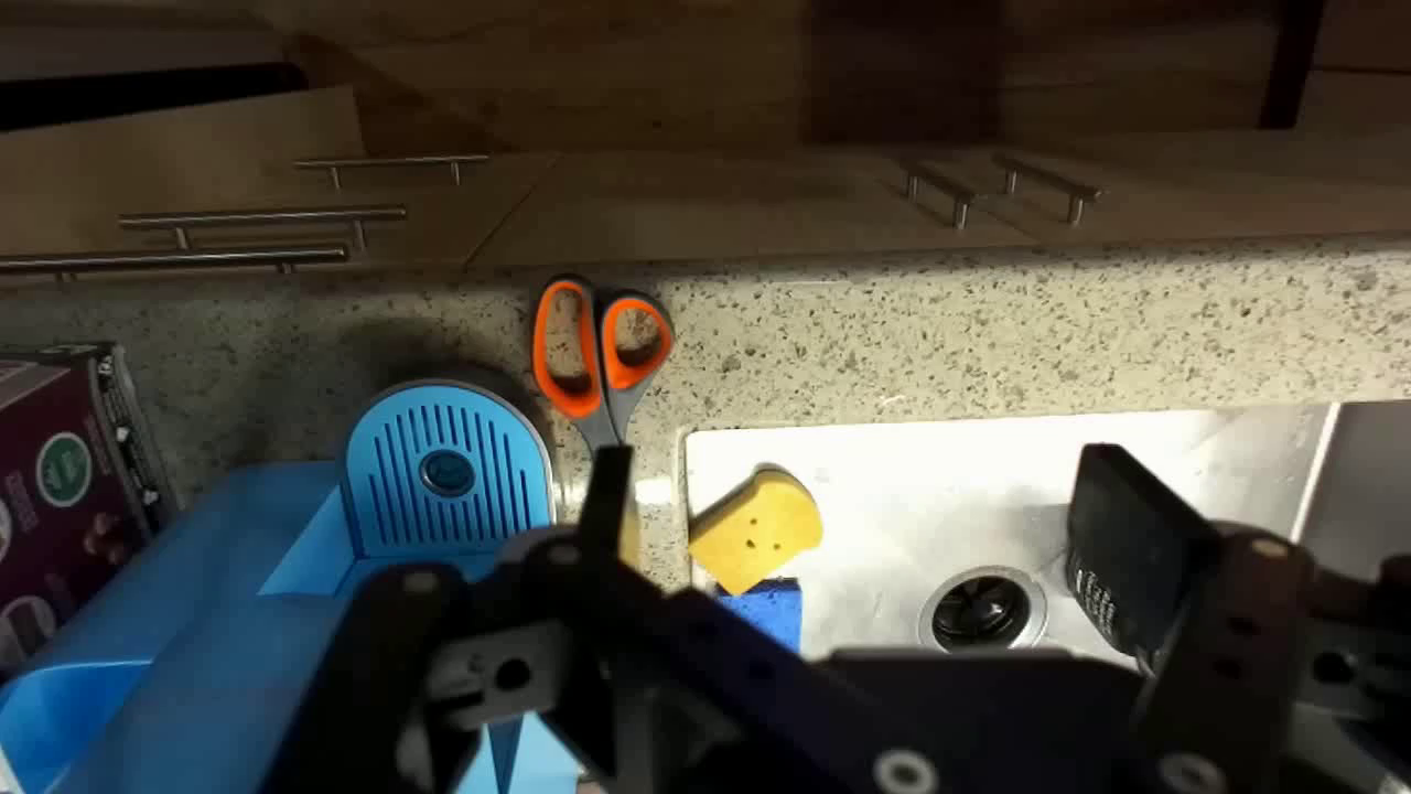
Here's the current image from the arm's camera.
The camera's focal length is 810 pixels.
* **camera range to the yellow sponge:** 65.5 cm.
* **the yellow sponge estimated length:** 10.6 cm.
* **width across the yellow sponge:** 7.3 cm.
